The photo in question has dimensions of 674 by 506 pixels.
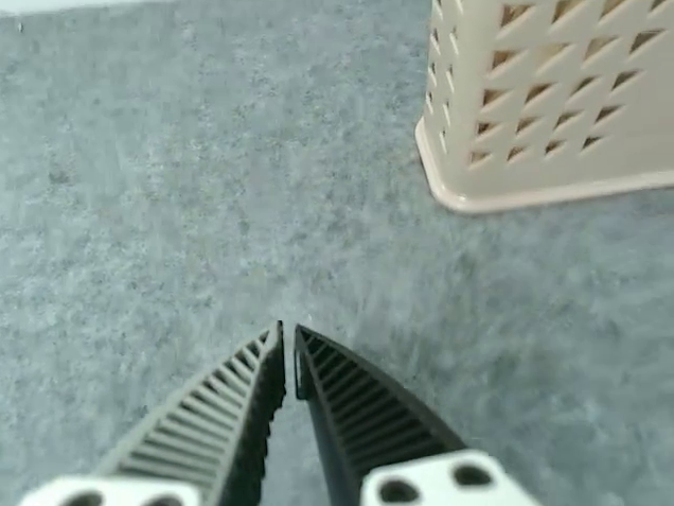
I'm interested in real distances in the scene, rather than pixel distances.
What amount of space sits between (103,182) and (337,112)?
12.8cm

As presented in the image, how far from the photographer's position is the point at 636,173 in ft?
0.681

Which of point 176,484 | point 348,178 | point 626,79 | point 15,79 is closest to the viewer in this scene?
point 176,484

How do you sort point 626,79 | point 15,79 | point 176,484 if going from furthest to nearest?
point 15,79 → point 626,79 → point 176,484

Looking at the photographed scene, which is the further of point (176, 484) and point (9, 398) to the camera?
point (9, 398)

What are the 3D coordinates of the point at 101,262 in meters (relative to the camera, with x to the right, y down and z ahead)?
(-0.108, 0.004, 0.219)

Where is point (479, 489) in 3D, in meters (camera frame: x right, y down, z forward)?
(0.021, 0.035, 0.071)

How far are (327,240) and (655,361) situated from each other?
0.132 metres

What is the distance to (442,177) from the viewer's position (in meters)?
0.215

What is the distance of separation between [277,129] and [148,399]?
0.149 meters

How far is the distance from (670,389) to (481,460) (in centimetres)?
12.5

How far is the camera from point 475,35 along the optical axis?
155 millimetres

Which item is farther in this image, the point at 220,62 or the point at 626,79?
the point at 220,62

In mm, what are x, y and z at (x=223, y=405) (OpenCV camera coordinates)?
(-22, 30, 94)

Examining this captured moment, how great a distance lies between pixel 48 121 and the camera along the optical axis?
289 millimetres

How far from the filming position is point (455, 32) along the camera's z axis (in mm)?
165

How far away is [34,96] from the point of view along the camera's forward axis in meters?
0.310

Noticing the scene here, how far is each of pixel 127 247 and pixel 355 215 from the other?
0.107m

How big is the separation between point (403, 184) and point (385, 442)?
0.159 m

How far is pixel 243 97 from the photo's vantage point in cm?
27.9

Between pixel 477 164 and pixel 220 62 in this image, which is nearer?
pixel 477 164

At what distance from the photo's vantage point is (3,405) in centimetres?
19.0

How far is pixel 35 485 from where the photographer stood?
168mm
